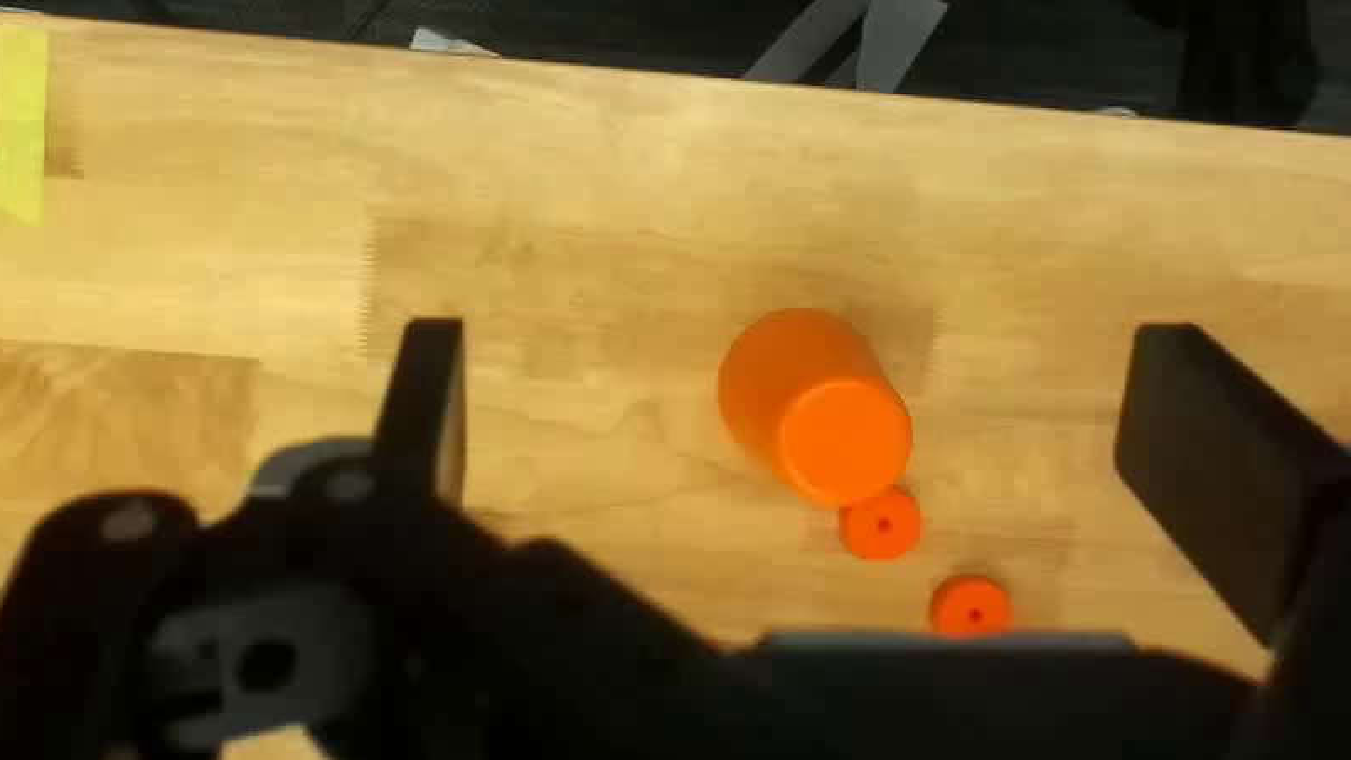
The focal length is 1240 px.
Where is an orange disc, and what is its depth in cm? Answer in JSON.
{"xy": [873, 528], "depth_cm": 58.7}
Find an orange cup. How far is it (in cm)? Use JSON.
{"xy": [814, 410], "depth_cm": 50.2}
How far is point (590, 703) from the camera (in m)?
0.081
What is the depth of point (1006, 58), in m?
1.356
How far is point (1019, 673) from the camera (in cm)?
9.3
